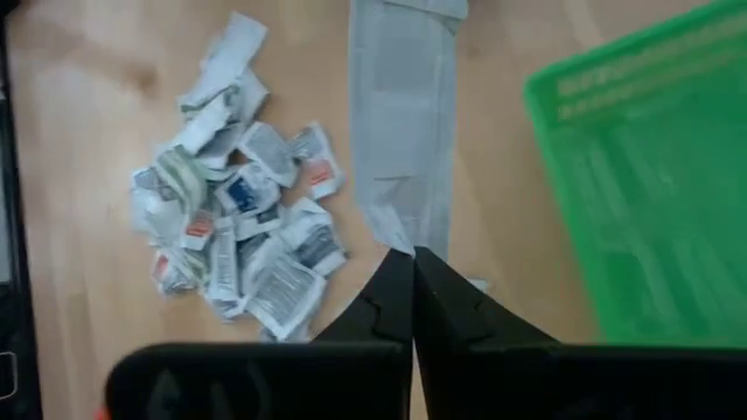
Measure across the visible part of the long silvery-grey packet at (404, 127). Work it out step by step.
Actual span ≈ 3.1 cm
Edges: (349, 125), (455, 130)
Span in the image = sqrt((455 - 349)^2 + (130 - 125)^2) = 106 px
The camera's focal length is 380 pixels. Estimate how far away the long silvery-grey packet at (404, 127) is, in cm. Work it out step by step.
Depth = focal length * actual span / span in the image = 380 * 3.1 / 106 = 11.1 cm
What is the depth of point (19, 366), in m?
0.38
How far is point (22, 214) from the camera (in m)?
0.42
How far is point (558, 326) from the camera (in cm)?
21.0
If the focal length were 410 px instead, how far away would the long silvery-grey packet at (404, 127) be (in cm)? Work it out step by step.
Depth = focal length * actual span / span in the image = 410 * 3.1 / 106 = 12.0 cm
